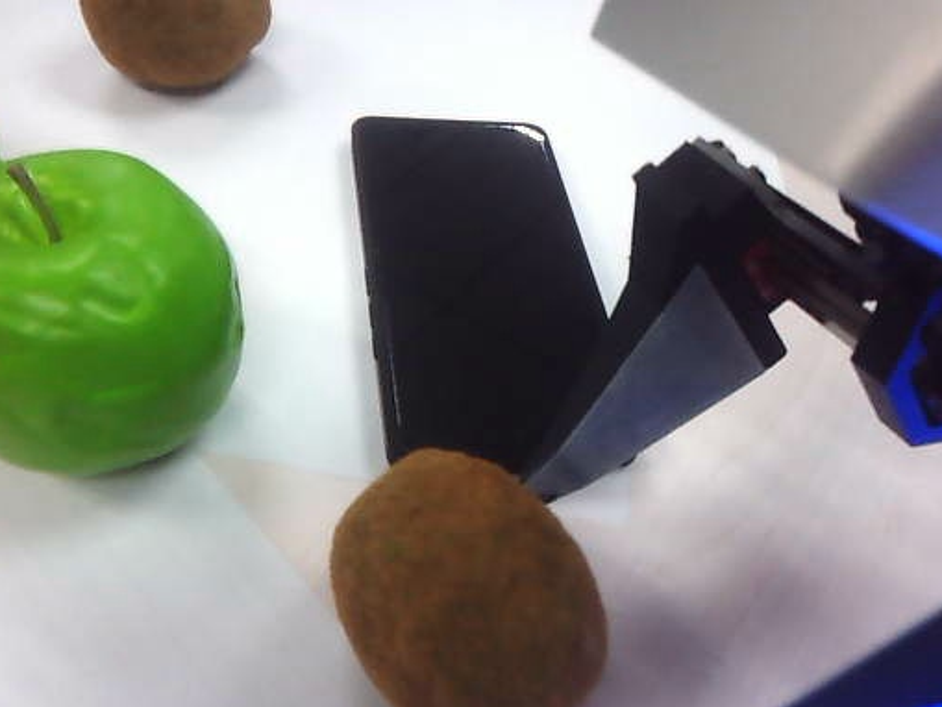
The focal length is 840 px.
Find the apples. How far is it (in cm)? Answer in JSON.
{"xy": [65, 306], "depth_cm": 18.2}
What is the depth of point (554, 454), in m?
0.200
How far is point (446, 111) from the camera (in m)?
0.361
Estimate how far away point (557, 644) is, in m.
0.172
